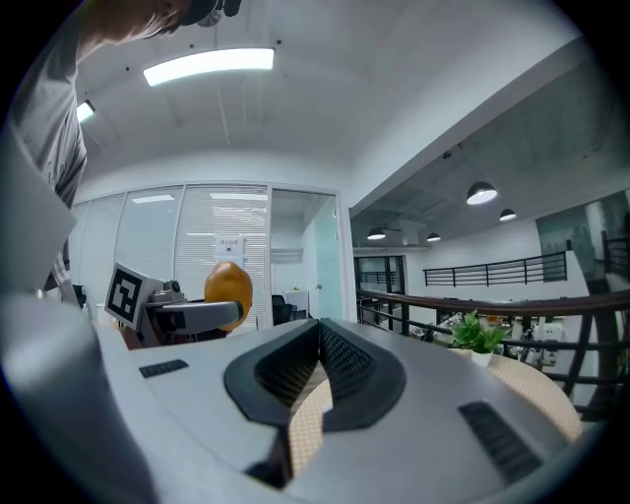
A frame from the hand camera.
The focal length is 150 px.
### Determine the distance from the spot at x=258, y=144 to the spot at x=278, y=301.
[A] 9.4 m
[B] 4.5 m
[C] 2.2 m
C

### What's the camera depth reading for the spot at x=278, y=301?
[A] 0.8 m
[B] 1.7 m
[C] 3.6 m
B

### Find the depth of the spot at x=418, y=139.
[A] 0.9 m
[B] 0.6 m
A

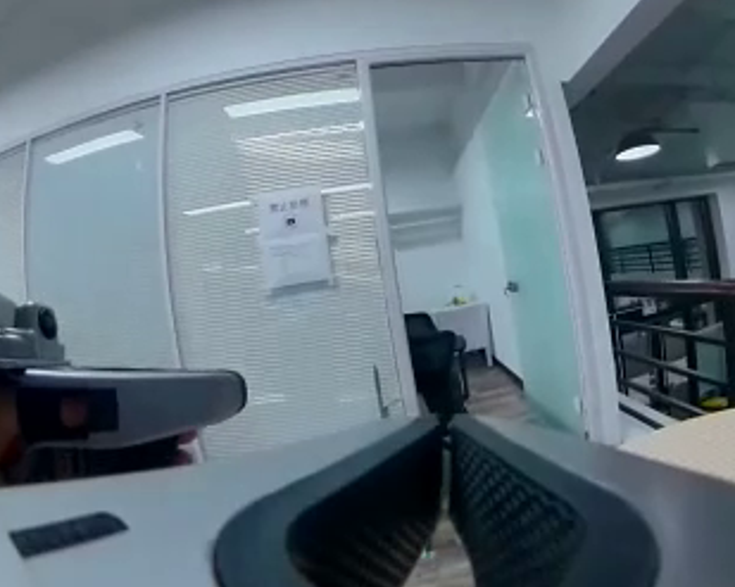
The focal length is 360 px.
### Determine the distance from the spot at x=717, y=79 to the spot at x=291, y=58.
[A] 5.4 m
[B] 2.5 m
A

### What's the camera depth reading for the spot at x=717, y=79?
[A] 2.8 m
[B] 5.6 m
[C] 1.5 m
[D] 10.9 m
A

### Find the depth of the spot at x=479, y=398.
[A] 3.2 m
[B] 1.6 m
A

